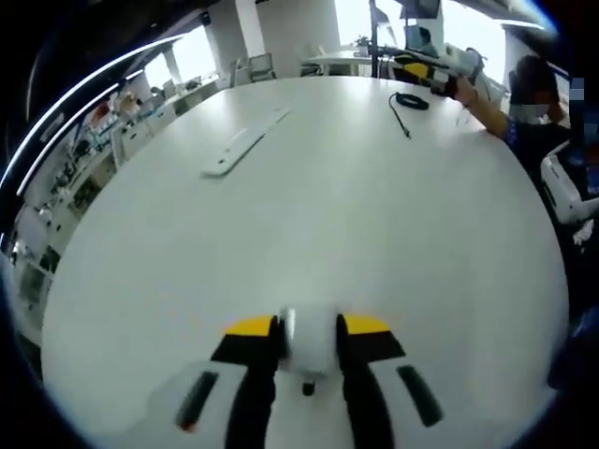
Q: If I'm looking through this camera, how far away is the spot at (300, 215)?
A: 0.205 m.
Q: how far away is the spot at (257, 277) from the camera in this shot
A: 0.167 m.
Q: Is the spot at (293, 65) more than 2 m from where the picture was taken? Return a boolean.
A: True
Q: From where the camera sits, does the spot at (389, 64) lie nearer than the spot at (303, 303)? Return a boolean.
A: False
